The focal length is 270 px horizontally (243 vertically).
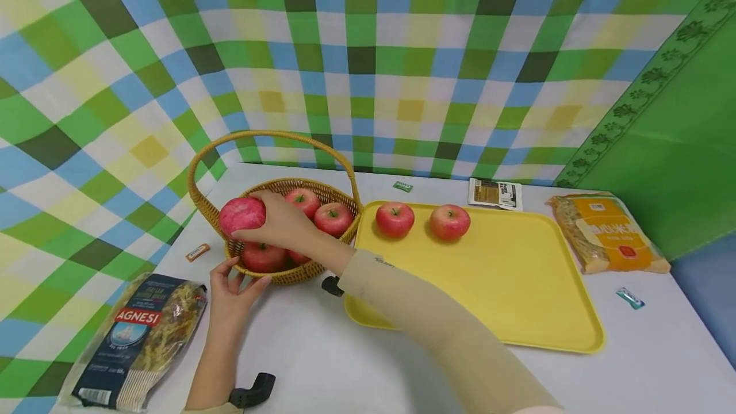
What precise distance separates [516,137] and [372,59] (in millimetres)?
356

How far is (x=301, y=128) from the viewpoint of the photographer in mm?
664

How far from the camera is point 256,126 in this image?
0.673 metres

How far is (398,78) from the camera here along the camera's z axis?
527mm

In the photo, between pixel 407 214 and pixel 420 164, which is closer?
pixel 407 214

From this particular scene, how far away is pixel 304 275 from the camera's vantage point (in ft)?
1.592

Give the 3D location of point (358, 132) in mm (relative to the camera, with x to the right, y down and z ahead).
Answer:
(-10, -202, 646)

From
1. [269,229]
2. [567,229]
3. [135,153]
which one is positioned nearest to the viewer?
[269,229]

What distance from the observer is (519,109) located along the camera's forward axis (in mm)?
536

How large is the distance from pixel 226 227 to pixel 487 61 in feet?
1.748

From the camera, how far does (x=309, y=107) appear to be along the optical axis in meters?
0.611

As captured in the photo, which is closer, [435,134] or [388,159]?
[435,134]

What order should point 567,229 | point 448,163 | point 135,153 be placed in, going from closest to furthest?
point 135,153 → point 567,229 → point 448,163

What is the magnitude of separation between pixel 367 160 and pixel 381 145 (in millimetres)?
68

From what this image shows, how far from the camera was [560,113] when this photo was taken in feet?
1.755

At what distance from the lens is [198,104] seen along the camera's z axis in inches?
22.59

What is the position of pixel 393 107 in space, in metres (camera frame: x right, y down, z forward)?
(0.065, -0.239, 0.579)

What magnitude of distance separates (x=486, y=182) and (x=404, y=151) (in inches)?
8.75

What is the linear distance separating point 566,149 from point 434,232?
381 millimetres

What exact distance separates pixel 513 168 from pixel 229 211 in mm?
633

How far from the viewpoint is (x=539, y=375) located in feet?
1.412

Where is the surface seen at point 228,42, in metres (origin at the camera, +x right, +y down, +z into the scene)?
(-0.255, -0.348, 0.512)
